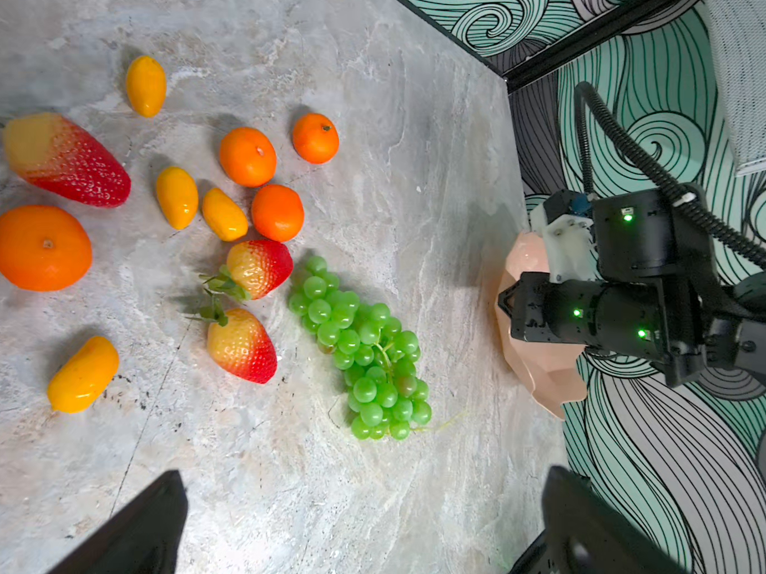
Q1. Compared with the spot now at the image centre, does the tangerine @ (38, 244) slip out of the picture later or earlier when the camera turns left?
[1] later
[2] earlier
A1. 1

Q2. Shifting my gaze from the tangerine @ (38, 244) to the red strawberry @ (238, 341) in this shot, do my eyes move right or left?
[1] right
[2] left
A2. 1

